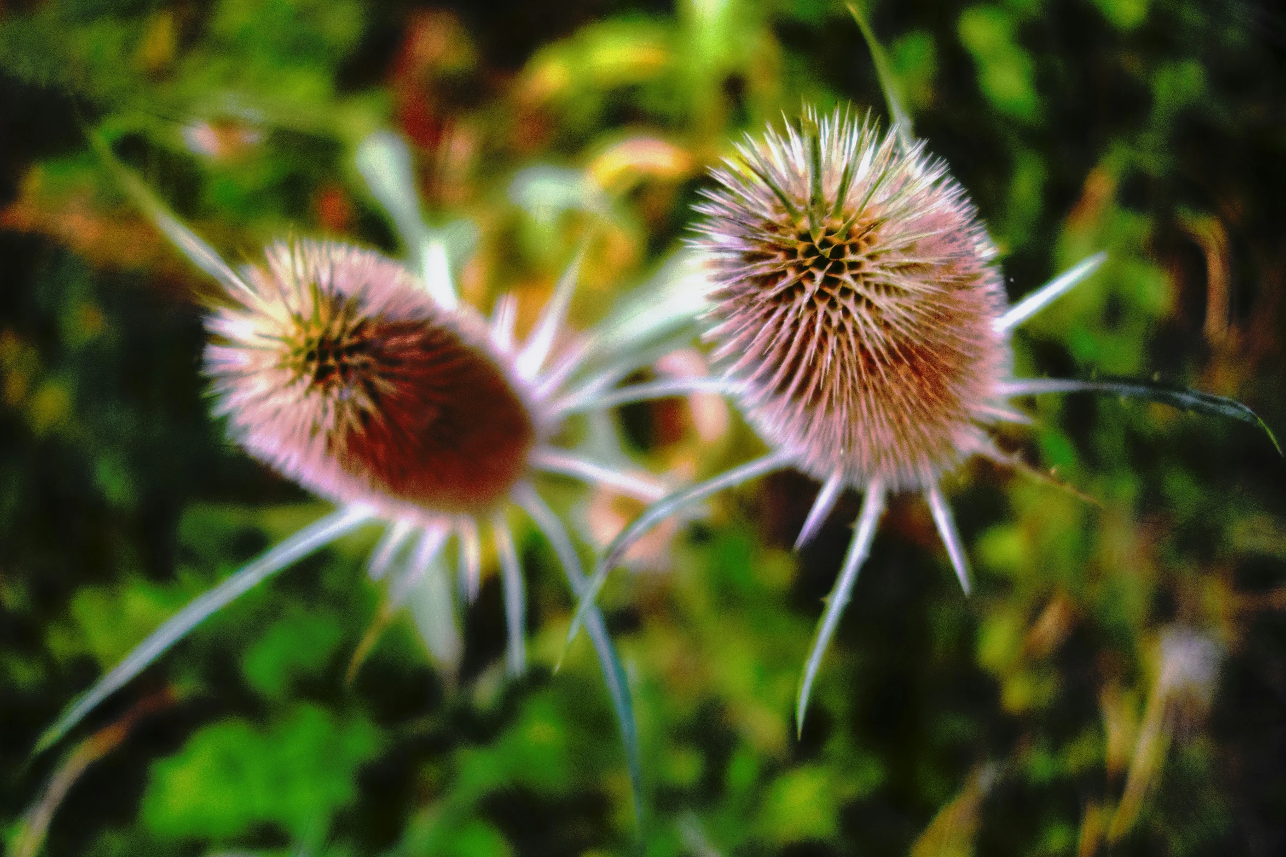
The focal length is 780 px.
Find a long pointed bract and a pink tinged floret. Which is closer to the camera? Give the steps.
Long pointed bract: pixel (594, 633), depth ≈ 13.7 cm
Pink tinged floret: pixel (855, 303), depth ≈ 10.5 cm
Comparison: 10.5 < 13.7
Closer: pink tinged floret
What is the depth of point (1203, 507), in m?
0.18
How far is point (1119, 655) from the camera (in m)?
0.19
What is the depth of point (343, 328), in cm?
12.8
